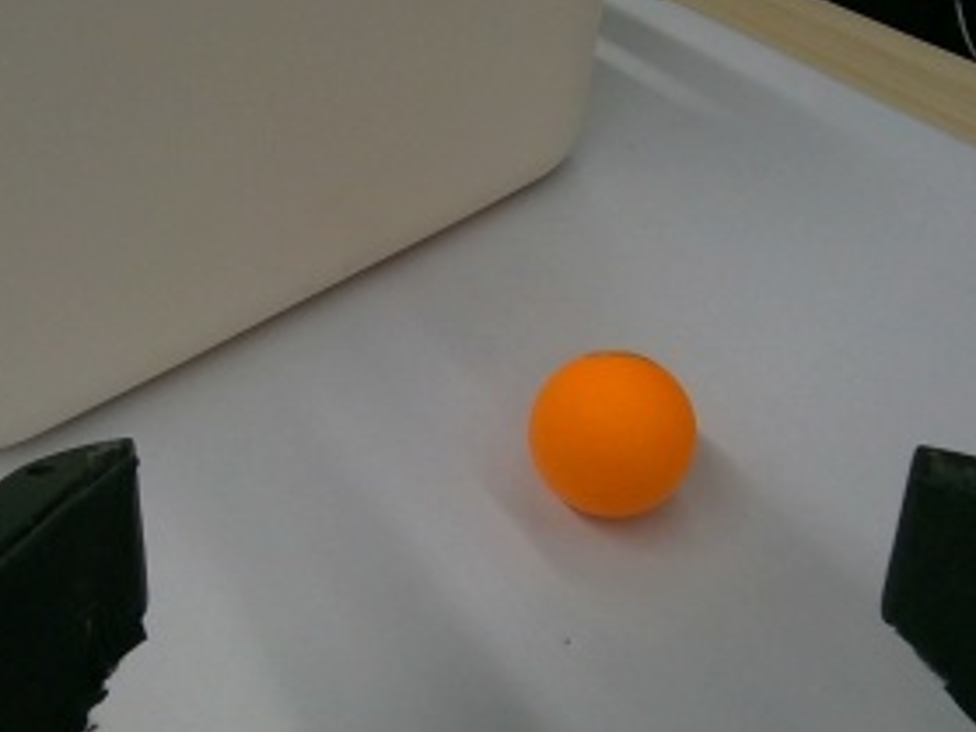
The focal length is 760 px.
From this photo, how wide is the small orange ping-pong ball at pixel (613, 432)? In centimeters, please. approximately 3.8 cm
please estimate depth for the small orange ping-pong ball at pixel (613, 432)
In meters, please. approximately 0.172 m
